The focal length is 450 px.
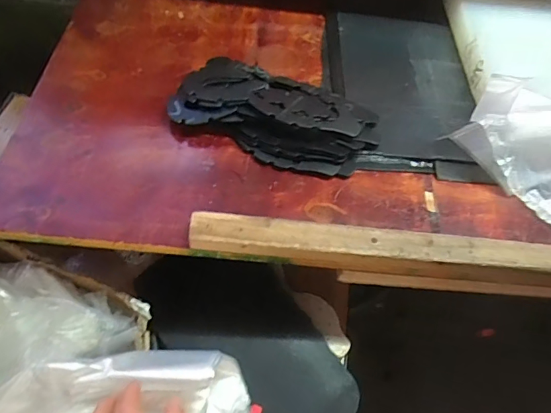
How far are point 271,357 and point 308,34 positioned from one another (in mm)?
482

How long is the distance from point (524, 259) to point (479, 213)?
7.7cm

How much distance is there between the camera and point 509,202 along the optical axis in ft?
1.762

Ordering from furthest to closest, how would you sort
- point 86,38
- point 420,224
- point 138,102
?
1. point 86,38
2. point 138,102
3. point 420,224

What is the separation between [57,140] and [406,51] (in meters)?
0.495

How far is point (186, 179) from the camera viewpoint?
517 millimetres

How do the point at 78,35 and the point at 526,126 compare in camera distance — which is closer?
the point at 526,126

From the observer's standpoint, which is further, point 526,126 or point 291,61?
point 291,61

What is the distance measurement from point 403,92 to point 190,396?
0.473m

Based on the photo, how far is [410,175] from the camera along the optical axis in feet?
1.800

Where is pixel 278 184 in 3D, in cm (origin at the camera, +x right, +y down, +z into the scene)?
(0.3, -2.6, 52.2)

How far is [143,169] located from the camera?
0.521 meters

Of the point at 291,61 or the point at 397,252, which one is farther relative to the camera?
the point at 291,61

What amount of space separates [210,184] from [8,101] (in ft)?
1.672

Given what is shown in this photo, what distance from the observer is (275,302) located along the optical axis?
0.582 meters

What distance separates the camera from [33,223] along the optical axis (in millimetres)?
466

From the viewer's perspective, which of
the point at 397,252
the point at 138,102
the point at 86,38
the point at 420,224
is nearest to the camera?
the point at 397,252

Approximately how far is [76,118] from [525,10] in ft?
2.249

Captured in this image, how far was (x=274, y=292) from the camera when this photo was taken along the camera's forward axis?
0.591 metres

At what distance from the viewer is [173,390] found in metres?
0.454

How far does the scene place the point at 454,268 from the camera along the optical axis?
47.2cm

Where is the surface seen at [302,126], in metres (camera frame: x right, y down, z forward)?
(0.031, -0.094, 0.525)

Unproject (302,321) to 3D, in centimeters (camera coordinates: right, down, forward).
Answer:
(3.4, 14.5, 56.1)
